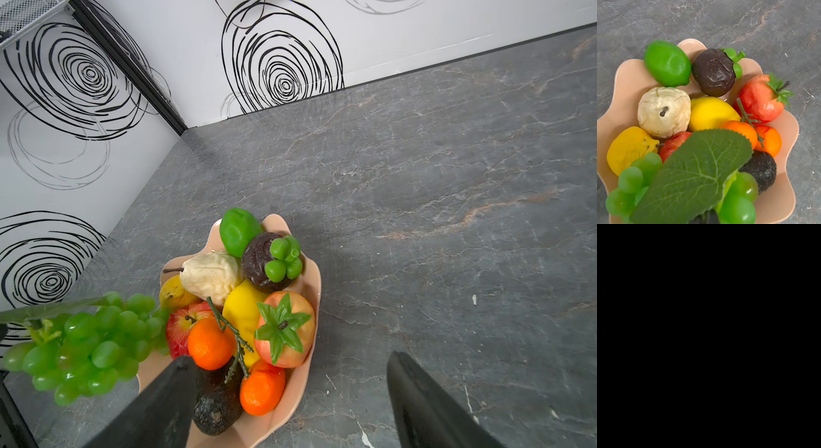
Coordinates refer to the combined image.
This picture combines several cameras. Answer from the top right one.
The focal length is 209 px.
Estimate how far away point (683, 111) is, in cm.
24.5
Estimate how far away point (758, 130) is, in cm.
27.0
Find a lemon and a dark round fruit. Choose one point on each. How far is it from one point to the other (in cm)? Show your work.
Lemon: at (710, 113), depth ≈ 26.1 cm
Dark round fruit: at (713, 73), depth ≈ 25.8 cm
Offset in the image plane ≈ 4.7 cm
Depth offset = 26.1 − 25.8 = 0.3 cm
Total distance = √(offset in the image plane² + depth offset²) = √(4.7² + 0.3²) = 4.7 cm
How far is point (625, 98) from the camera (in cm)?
26.9
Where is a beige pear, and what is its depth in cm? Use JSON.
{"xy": [664, 112], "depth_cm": 21.4}
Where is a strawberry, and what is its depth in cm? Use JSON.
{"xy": [759, 98], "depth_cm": 25.7}
